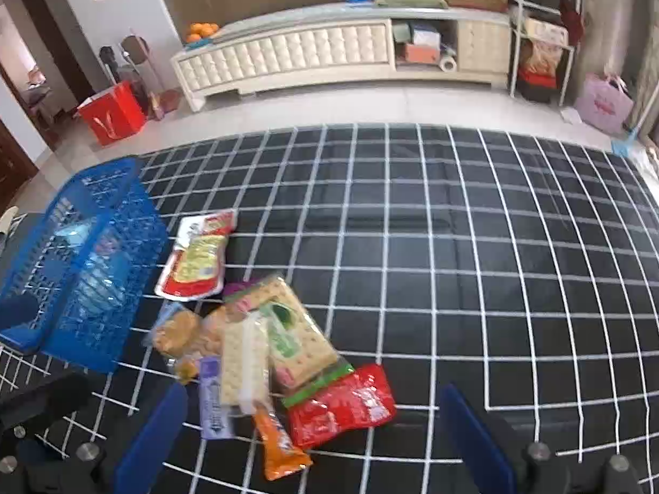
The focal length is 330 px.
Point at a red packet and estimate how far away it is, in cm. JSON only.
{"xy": [360, 401], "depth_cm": 26.9}
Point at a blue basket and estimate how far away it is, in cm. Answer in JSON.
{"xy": [86, 263], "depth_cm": 27.2}
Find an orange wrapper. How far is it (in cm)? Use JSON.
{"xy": [282, 459], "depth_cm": 24.1}
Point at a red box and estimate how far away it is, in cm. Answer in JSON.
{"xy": [112, 113], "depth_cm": 155.1}
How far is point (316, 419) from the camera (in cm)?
26.9
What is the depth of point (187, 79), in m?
1.46
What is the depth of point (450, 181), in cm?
39.1
